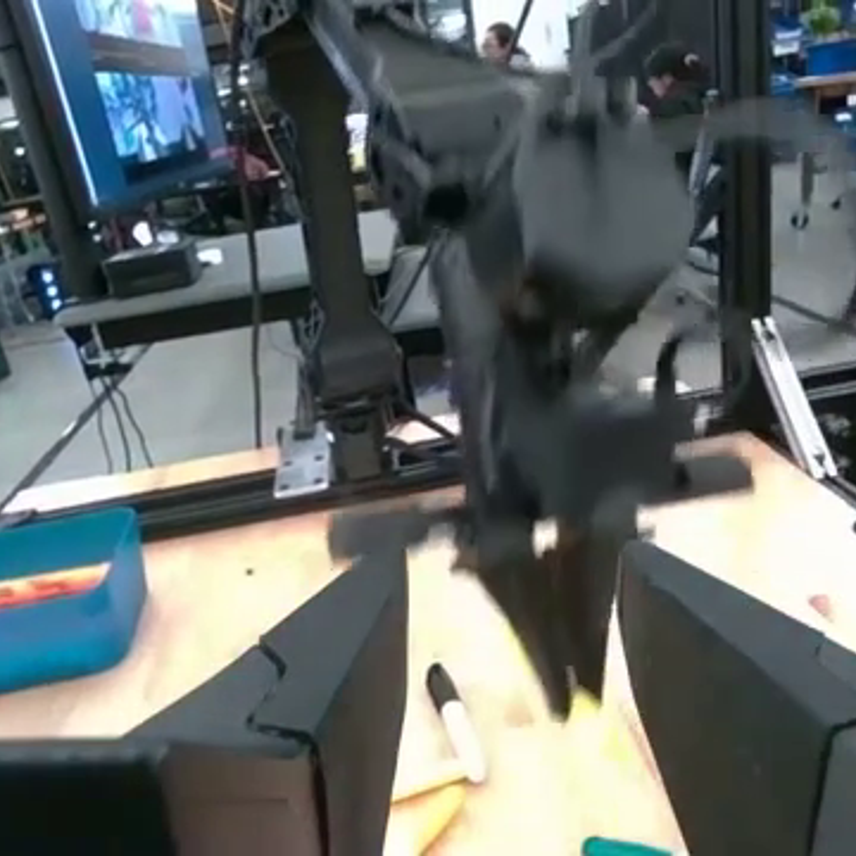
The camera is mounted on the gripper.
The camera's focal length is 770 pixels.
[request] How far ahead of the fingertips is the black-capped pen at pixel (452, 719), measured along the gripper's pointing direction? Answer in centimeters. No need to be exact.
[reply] 24cm
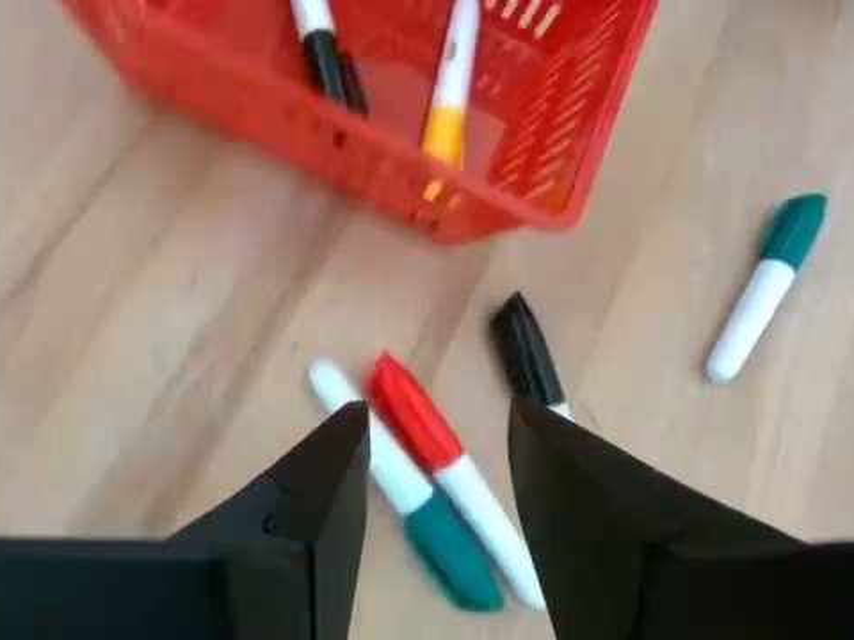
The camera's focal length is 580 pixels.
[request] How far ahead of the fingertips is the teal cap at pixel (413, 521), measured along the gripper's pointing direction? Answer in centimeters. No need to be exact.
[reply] 4cm
